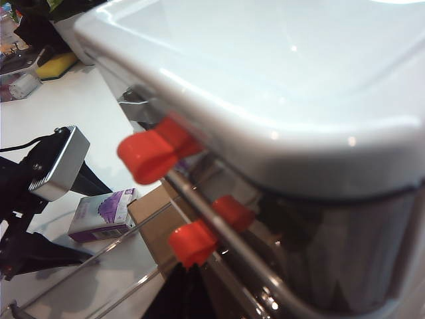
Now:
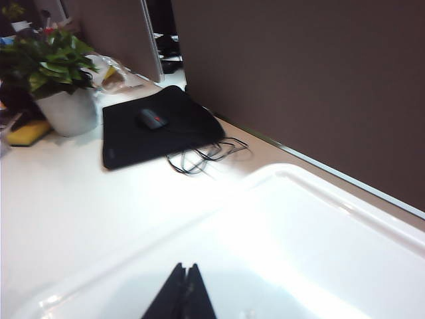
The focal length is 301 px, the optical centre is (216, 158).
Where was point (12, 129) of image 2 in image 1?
[39, 64]
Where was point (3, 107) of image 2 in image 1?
[26, 46]
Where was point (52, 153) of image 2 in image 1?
[81, 80]
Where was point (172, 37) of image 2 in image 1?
out of view
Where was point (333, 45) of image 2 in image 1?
out of view
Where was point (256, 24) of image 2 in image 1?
out of view
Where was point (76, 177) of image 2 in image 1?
[108, 94]
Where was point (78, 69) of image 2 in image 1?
out of view
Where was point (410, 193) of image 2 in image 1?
out of view
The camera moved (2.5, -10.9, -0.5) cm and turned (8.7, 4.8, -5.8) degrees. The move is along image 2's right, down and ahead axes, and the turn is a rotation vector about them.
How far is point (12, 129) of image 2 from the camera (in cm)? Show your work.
Match in image 1: (39, 64)
Lens distortion: small
With the camera's turn undone = (39, 64) rotated by (-8.7, -4.8, 5.8) degrees = (20, 90)
Disparity in y = 90 - 129 = -39 px
Pixels from centre = 90 - 158 = -68 px
Depth = (focal length * move down - pixels from centre * move ahead) / disparity = (301 * (-10.9) - (-68) * (-0.5)) / (-39) = (-3280.9 - 34) / (-39) = -3314.9 / (-39) = 85.0 cm
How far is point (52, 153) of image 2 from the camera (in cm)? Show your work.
Match in image 1: (81, 80)
Lens distortion: small
With the camera's turn undone = (81, 80) rotated by (-8.7, -4.8, 5.8) degrees = (61, 111)
Disparity in y = 111 - 153 = -42 px
Pixels from centre = 111 - 158 = -47 px
Depth = (focal length * move down - pixels from centre * move ahead) / disparity = (301 * (-10.9) - (-47) * (-0.5)) / (-42) = (-3280.9 - 23.5) / (-42) = -3304.4 / (-42) = 78.7 cm
